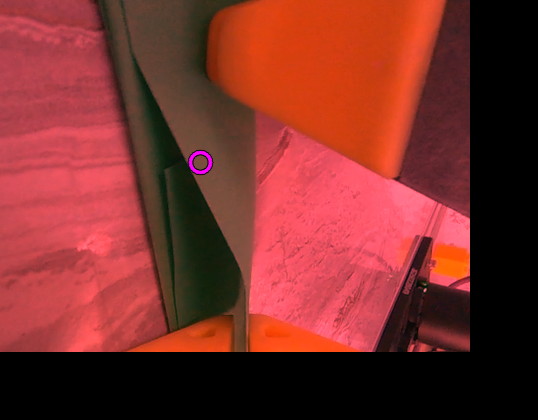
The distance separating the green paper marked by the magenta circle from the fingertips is 4.6cm.
